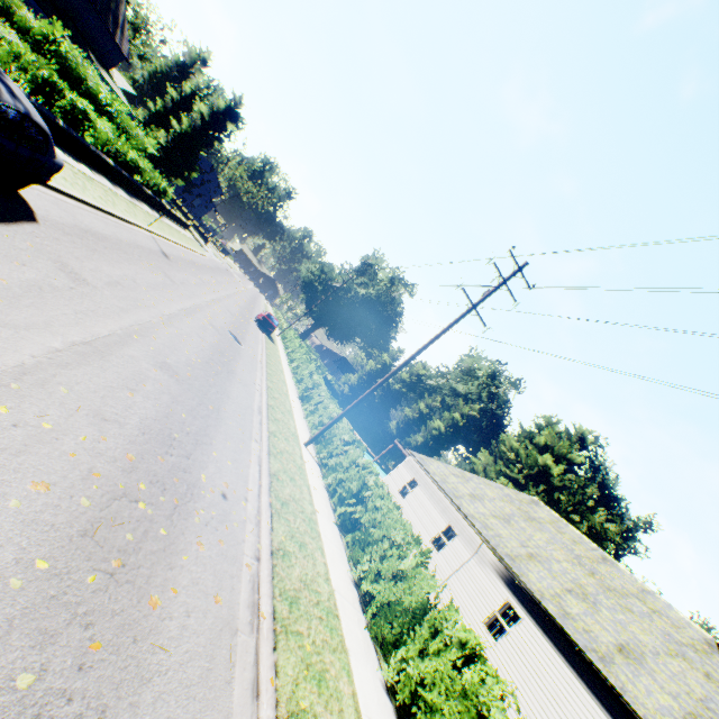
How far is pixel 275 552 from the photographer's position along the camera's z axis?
6.33 metres

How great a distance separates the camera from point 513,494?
23359mm

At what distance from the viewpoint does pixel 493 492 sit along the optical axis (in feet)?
75.3

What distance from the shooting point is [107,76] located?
1447 inches

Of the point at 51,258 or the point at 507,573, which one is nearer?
the point at 51,258

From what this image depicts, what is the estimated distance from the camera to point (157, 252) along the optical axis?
54.8 feet

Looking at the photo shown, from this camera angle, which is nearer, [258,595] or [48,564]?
[48,564]

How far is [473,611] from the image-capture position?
15.5m

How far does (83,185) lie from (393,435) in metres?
46.0

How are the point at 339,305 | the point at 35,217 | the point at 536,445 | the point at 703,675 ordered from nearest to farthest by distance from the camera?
1. the point at 35,217
2. the point at 703,675
3. the point at 536,445
4. the point at 339,305

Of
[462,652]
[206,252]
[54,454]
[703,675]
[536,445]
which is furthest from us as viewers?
[536,445]

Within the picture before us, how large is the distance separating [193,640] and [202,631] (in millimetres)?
185

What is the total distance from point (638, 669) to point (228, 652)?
15.1 m

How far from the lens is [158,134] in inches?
1737

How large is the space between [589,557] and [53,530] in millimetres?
22216

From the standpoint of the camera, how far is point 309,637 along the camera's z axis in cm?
540

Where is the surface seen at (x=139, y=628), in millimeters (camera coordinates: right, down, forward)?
(-2052, 2514, 3359)

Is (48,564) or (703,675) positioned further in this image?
(703,675)

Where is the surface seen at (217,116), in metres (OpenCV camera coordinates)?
(-18.21, -31.16, 46.06)

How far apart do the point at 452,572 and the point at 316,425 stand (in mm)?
9695

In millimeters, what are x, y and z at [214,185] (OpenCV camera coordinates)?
(-31085, -37086, 76812)

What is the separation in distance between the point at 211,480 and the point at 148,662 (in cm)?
332

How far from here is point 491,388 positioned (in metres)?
65.8
